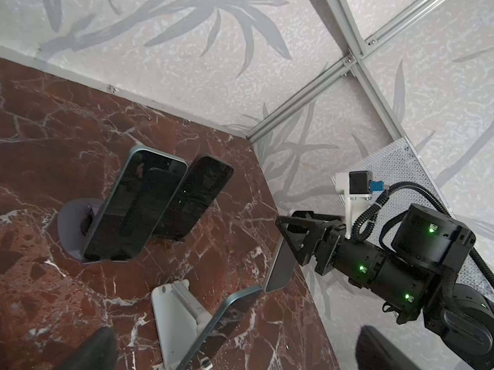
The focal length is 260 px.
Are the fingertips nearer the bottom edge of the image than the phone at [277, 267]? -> yes
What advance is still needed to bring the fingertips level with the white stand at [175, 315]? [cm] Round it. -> 21 cm
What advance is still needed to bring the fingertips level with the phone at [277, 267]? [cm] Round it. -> 29 cm
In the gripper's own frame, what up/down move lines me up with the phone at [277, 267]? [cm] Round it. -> down 23 cm
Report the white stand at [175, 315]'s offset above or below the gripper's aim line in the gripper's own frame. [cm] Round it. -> down 24 cm
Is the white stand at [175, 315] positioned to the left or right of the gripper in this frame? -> left
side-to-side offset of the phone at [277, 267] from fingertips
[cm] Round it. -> right 8 cm
